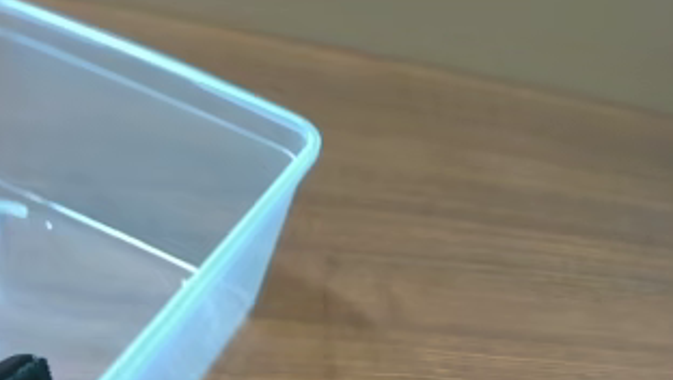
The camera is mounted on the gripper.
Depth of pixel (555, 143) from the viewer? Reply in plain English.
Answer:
Seen from the camera, pixel (555, 143) lies at a depth of 0.573 metres.
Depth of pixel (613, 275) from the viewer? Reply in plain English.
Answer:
Seen from the camera, pixel (613, 275) lies at a depth of 0.440 metres.
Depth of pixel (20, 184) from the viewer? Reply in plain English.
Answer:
Seen from the camera, pixel (20, 184) lies at a depth of 0.374 metres.
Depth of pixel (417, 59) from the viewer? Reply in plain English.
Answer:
Seen from the camera, pixel (417, 59) lies at a depth of 0.643 metres.
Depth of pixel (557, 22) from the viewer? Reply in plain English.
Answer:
Seen from the camera, pixel (557, 22) lies at a depth of 0.631 metres.
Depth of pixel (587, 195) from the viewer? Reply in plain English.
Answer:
Seen from the camera, pixel (587, 195) lies at a depth of 0.517 metres.
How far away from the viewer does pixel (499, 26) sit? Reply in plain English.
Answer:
The depth of pixel (499, 26) is 0.630 metres.
